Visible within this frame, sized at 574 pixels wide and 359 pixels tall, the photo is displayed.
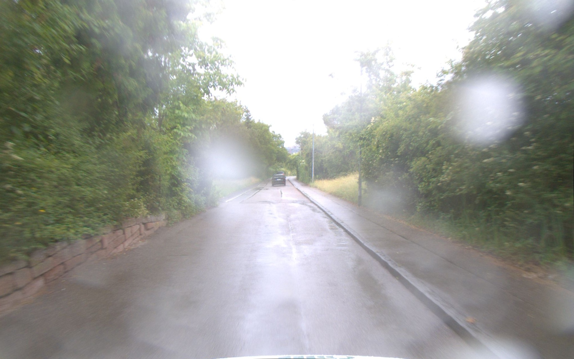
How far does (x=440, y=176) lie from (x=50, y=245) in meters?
8.11

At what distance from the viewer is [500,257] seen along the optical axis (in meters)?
7.93

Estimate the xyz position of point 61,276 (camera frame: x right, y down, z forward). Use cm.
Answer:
(-322, 133, 676)

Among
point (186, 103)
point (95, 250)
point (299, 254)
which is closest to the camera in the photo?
point (95, 250)

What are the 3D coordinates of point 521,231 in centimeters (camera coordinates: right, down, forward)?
(390, 89, 820)

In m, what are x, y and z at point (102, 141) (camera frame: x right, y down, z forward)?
(-3.32, -0.58, 8.47)

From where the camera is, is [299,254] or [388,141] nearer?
[299,254]

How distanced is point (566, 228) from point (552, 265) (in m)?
0.62

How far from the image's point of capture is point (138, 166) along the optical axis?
383 inches

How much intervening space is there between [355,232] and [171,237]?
4522 mm

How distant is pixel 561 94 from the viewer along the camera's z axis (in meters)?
5.60

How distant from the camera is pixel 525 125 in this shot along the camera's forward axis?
23.0 feet

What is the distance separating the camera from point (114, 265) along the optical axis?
8147mm

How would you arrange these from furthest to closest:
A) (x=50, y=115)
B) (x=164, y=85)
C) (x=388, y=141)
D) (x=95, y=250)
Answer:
(x=388, y=141), (x=164, y=85), (x=95, y=250), (x=50, y=115)

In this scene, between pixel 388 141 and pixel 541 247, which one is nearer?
pixel 541 247

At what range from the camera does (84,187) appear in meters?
7.43

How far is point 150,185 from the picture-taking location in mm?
12078

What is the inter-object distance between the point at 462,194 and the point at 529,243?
3.23 metres

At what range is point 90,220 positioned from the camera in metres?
7.64

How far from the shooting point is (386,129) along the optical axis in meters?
12.7

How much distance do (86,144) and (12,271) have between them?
3.26 meters

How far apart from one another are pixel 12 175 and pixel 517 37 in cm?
696

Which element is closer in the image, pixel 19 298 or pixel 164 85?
pixel 19 298
